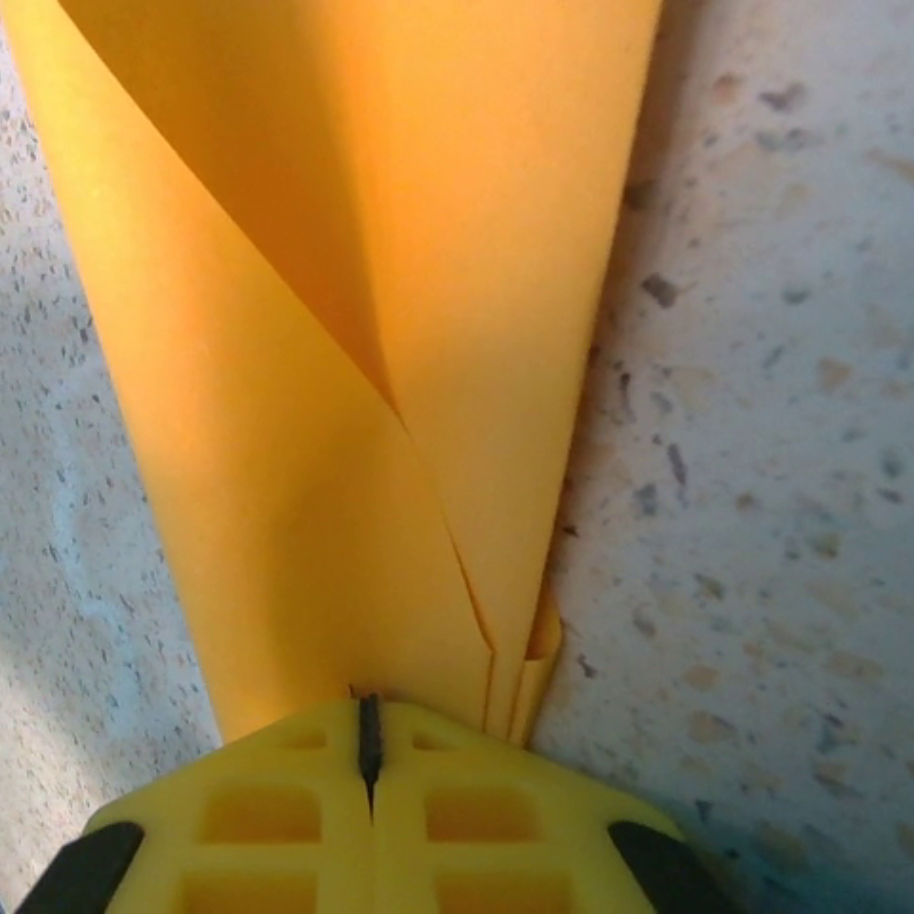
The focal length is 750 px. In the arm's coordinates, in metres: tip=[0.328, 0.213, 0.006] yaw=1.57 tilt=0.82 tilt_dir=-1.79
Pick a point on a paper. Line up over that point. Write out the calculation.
Paper: at (337, 208)
Where the gripper would land: (390, 732)
Error right in the image ~ -0.001 m
Error up in the image ~ 0.063 m
Image right, in the arm's axes = (cos(yaw), sin(yaw)) = (cos(1.57), sin(1.57)) = (0.001, 1.000)
Image up, in the arm's axes = (-sin(yaw), cos(yaw)) = (-1.000, 0.001)
Move = error right * image right + error up * image up = -0.001 * (0.001, 1.000) + 0.063 * (-1.000, 0.001) = (-0.063, -0.001) m
Goal = tip + move = (0.328, 0.213) + (-0.063, -0.001) = (0.265, 0.212) m
Distance to move = sqrt((-0.063)**2 + (-0.001)**2) = 0.063 m
Lined up before moving (within 0.02 m)? 0.063 >= 0.02, so no
